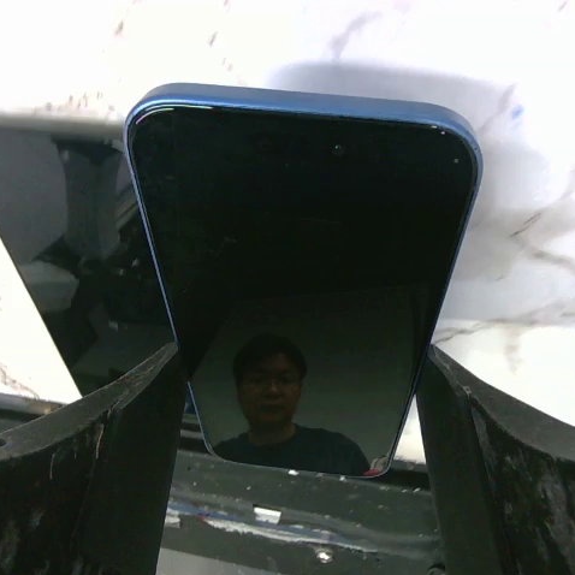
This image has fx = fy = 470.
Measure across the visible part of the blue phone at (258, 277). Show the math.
True size ≈ 7.1 cm
Endpoints: (157, 269), (444, 294)
Size in the image = √((444 - 157)² + (294 - 269)²) = 288 px
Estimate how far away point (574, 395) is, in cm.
17.1
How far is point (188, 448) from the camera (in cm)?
25.3
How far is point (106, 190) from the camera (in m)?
0.151
